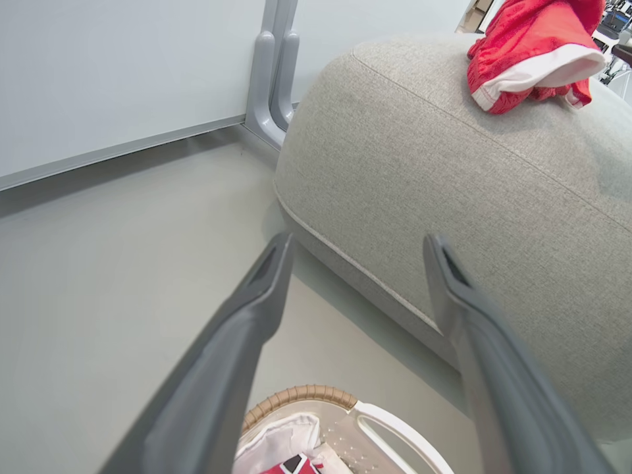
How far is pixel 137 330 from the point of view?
1.310 ft

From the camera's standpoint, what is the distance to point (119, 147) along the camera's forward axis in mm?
489

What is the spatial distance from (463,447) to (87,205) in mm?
625

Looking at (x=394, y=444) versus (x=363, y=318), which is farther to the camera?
(x=363, y=318)

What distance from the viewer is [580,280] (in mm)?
264

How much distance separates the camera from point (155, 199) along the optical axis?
21.12 inches

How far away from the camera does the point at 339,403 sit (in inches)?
10.46

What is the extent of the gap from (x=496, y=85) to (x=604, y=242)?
0.169 metres

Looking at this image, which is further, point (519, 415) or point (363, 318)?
point (363, 318)

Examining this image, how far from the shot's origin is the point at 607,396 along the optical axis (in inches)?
11.42

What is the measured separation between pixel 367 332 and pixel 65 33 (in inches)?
20.47

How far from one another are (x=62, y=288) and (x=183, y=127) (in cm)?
29.7

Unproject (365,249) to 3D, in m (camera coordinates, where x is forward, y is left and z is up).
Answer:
(0.388, -0.062, -0.015)

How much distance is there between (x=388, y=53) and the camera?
337 mm

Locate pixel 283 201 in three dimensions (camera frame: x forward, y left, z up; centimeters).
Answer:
(44.6, 4.3, 4.9)

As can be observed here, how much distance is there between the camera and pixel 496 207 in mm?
282

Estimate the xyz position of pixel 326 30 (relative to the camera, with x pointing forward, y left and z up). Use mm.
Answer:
(661, -23, 439)

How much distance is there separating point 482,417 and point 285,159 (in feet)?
1.284

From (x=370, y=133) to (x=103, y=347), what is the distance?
0.376 metres

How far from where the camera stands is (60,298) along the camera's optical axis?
0.399 metres

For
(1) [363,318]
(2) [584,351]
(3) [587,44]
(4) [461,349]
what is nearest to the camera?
(4) [461,349]

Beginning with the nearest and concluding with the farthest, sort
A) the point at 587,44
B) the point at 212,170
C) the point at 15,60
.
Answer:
1. the point at 587,44
2. the point at 15,60
3. the point at 212,170

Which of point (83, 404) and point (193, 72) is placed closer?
point (83, 404)
